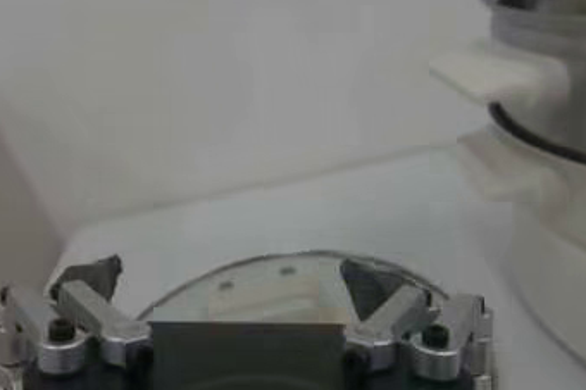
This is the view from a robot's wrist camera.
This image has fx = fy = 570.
Query: Please tell me how long the handle near (497, 73) is.
Result: 75 mm
